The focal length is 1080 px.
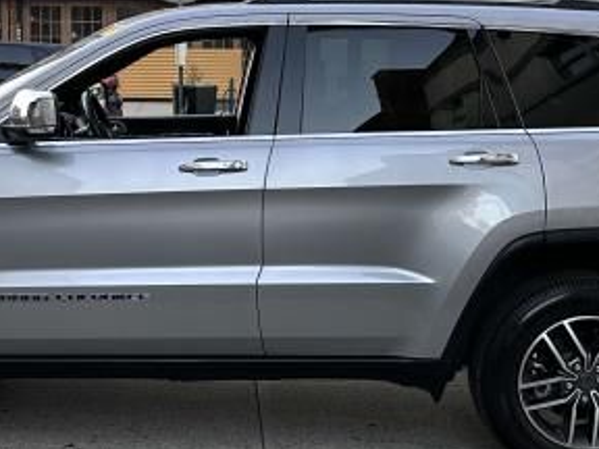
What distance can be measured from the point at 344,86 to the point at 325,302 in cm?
87

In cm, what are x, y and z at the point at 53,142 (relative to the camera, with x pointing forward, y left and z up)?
(418, 97, 32)

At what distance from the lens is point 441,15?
4423 millimetres

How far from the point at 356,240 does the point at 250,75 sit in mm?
807

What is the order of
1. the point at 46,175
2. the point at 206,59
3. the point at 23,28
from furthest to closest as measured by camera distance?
the point at 23,28 → the point at 206,59 → the point at 46,175

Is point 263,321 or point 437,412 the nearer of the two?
point 263,321

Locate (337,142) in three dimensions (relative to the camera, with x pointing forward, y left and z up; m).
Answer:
(4.22, -0.15, 0.32)

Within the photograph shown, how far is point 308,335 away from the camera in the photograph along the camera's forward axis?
4241 millimetres

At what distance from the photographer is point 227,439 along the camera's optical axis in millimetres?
4780

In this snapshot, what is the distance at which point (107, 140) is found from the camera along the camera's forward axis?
4230 millimetres

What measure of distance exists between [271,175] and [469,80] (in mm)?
889

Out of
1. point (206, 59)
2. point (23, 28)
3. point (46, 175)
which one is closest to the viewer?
point (46, 175)

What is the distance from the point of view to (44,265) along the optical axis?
4.15 meters

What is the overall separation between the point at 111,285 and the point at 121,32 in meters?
1.03

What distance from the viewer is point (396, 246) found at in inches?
165

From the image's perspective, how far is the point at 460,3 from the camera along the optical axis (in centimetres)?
447

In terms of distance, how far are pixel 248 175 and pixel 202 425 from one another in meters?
1.38

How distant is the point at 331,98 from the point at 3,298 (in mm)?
1513

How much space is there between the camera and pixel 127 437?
475cm

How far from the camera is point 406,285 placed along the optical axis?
4193 millimetres

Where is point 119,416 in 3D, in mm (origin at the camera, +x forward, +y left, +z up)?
(5009, 841, -899)

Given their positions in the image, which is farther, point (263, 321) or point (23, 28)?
point (23, 28)

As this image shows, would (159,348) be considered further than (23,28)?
No
